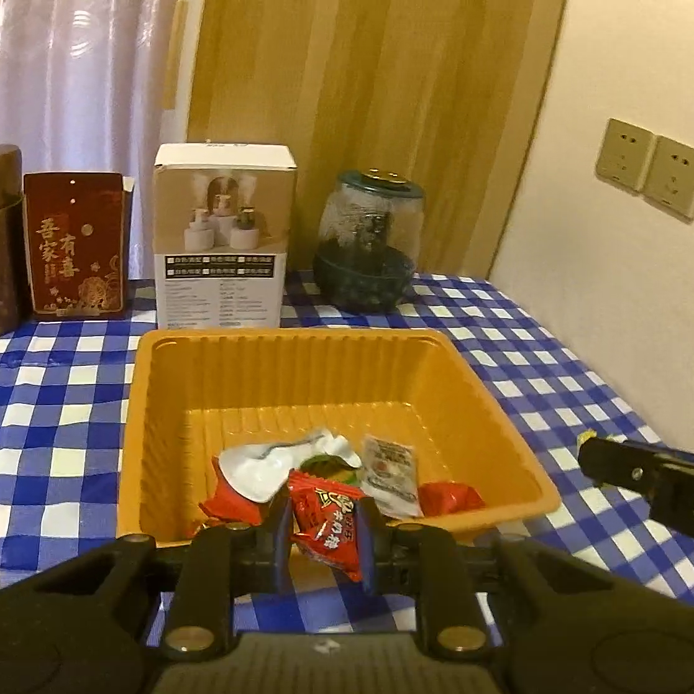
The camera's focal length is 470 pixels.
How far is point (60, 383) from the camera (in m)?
0.380
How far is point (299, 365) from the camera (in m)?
0.399
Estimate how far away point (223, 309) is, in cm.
47.5
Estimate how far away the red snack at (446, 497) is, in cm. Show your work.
Real size ≈ 4.1 cm
Edges: (419, 501), (477, 493)
Size in the image = √((477 − 419)² + (501 − 493)²) = 59 px
Distance from the camera = focal length × real size / size in the image = 470 × 4.1 / 59 = 32.7 cm
